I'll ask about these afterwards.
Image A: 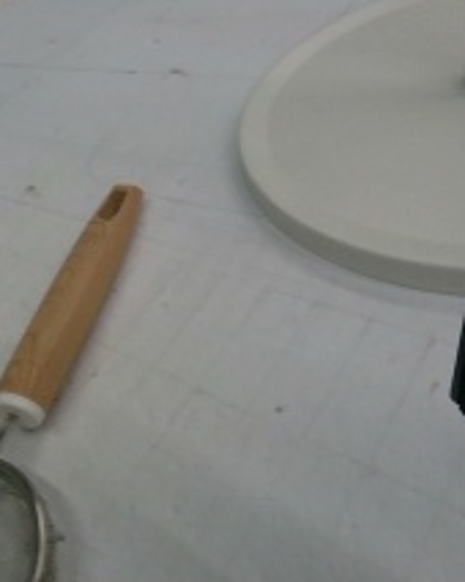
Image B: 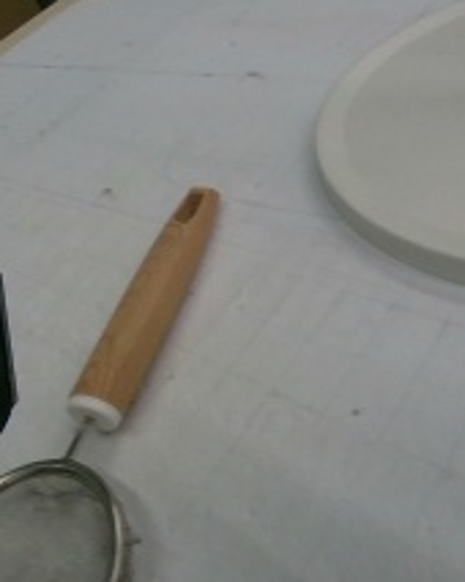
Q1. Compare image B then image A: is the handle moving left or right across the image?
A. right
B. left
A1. B

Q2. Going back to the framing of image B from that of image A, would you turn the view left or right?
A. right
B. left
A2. B

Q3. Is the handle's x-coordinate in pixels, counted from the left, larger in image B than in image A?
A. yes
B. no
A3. A

